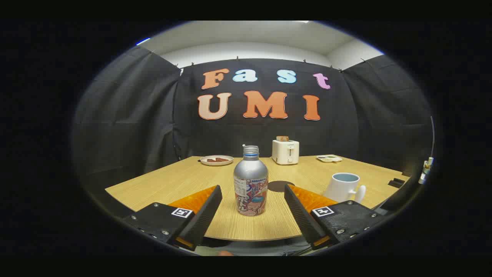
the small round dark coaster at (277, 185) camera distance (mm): 382
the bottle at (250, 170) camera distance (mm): 206
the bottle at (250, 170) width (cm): 6
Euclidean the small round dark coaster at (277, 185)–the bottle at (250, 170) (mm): 224
